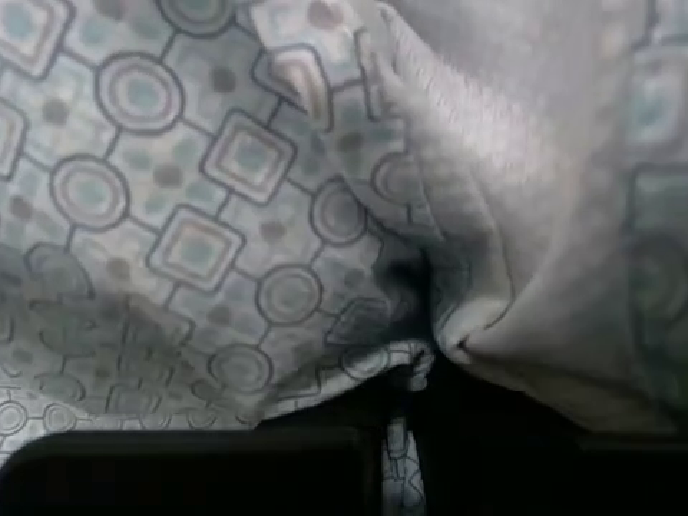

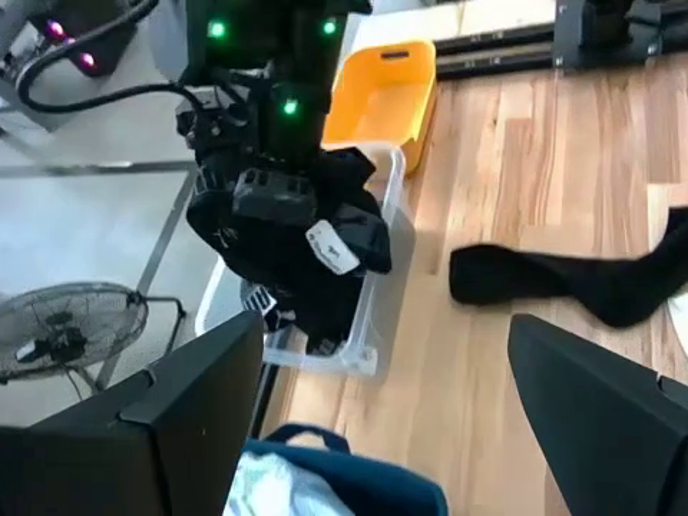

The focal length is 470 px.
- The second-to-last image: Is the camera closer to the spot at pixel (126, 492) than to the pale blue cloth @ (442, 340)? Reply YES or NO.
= YES
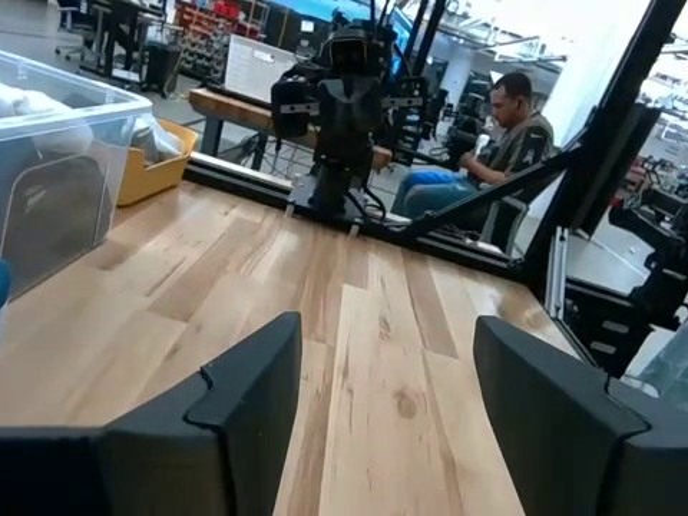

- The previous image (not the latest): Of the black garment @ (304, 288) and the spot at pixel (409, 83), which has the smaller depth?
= black garment @ (304, 288)
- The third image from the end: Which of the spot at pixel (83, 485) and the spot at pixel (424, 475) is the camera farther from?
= spot at pixel (424, 475)
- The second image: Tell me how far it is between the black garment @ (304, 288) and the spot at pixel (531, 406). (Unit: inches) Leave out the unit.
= 14.0
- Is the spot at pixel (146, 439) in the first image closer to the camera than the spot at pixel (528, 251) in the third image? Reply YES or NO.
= YES
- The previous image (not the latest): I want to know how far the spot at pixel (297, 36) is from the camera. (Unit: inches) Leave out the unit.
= 12.2
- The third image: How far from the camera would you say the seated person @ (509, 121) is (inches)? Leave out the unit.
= 101.4
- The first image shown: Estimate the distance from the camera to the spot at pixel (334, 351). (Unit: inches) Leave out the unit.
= 3.2
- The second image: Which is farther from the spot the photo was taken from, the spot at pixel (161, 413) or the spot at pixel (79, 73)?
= spot at pixel (79, 73)
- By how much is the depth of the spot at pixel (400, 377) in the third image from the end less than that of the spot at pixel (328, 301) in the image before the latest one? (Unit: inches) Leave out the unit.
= 14.7
